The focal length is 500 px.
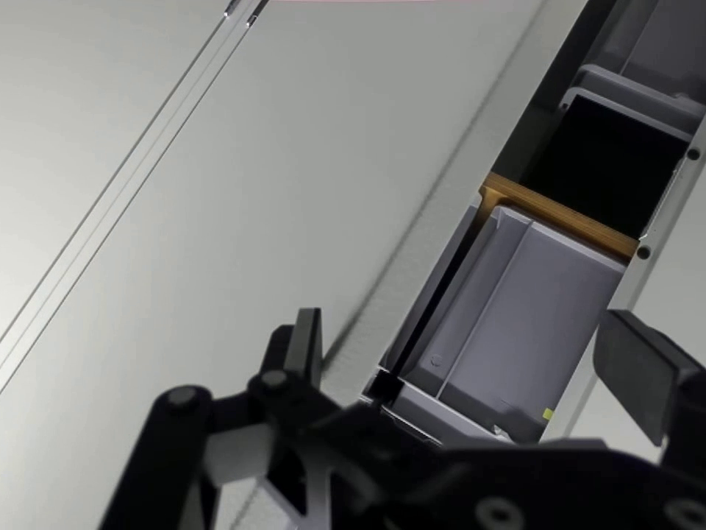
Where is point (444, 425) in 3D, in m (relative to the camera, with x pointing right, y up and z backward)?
(0.115, -0.202, -0.630)

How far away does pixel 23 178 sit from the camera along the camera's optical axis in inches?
28.71

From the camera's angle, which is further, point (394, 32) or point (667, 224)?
point (394, 32)

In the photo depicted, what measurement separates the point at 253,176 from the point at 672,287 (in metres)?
0.548

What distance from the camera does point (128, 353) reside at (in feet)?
2.148

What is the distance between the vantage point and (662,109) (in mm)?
699

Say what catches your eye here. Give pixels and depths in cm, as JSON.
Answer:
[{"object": "door", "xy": [336, 169], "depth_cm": 68.1}, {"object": "grey bin", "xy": [542, 317], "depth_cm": 64.5}]

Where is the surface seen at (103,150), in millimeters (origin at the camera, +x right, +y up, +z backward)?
(-357, 164, -725)

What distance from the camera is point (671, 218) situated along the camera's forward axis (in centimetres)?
62.9

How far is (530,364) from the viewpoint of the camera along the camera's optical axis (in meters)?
0.634

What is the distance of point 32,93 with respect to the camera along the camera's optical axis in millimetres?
759

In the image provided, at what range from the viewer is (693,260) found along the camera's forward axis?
23.75 inches

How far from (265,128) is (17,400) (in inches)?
19.06

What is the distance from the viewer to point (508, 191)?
2.252ft

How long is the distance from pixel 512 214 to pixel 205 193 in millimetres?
420

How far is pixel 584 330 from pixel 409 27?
1.563 ft

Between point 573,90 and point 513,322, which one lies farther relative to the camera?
point 573,90

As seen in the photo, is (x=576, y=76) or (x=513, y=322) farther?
(x=576, y=76)
